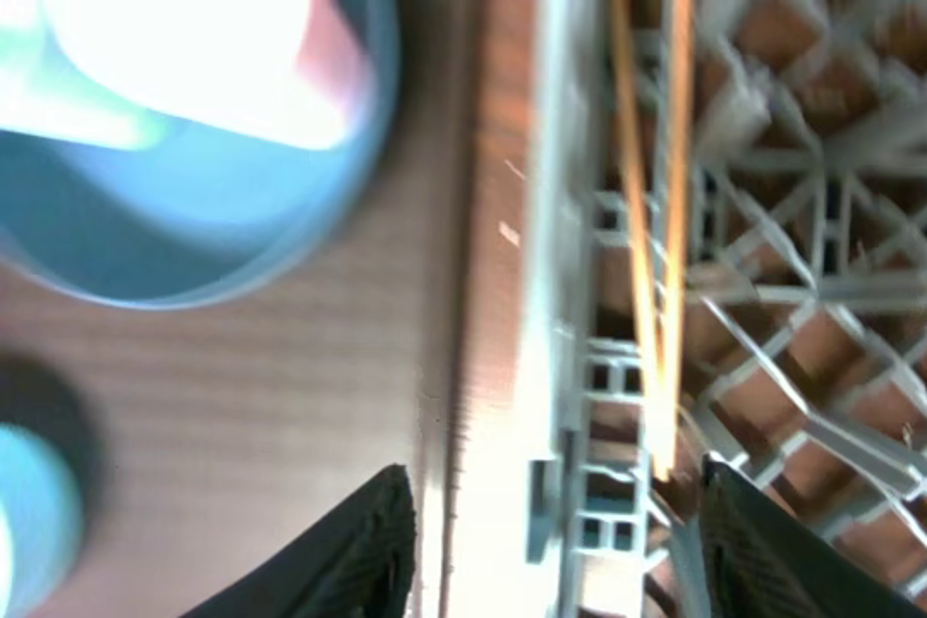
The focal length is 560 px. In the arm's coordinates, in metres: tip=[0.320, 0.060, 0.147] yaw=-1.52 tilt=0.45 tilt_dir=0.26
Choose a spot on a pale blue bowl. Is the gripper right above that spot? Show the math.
Pale blue bowl: pixel (165, 225)
Where the gripper would land: (570, 420)
Gap right in the image ~ -0.200 m
Gap up in the image ~ 0.075 m
Image right, in the arm's axes = (cos(yaw), sin(yaw)) = (cos(-1.52), sin(-1.52)) = (0.051, -0.999)
Image up, in the arm's axes = (-sin(yaw), cos(yaw)) = (0.999, 0.051)
Move = gap right * image right + gap up * image up = -0.200 * (0.051, -0.999) + 0.075 * (0.999, 0.051) = (0.065, 0.204) m
New position = tip + move = (0.320, 0.060) + (0.065, 0.204) = (0.385, 0.264) m
Distance to move = sqrt(0.065**2 + 0.204**2) = 0.214 m
Lined up (within 0.02 m)? 0.214 >= 0.02, so no
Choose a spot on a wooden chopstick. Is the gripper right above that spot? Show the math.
Wooden chopstick: pixel (639, 191)
Where the gripper would land: (570, 420)
Gap right in the image ~ 0.024 m
Gap up in the image ~ 0.083 m
Image right, in the arm's axes = (cos(yaw), sin(yaw)) = (cos(-1.52), sin(-1.52)) = (0.051, -0.999)
Image up, in the arm's axes = (-sin(yaw), cos(yaw)) = (0.999, 0.051)
Move = gap right * image right + gap up * image up = 0.024 * (0.051, -0.999) + 0.083 * (0.999, 0.051) = (0.084, -0.020) m
New position = tip + move = (0.320, 0.060) + (0.084, -0.020) = (0.404, 0.040) m
Distance to move = sqrt(0.084**2 + (-0.020)**2) = 0.086 m
Lined up (within 0.02 m)? 0.086 >= 0.02, so no
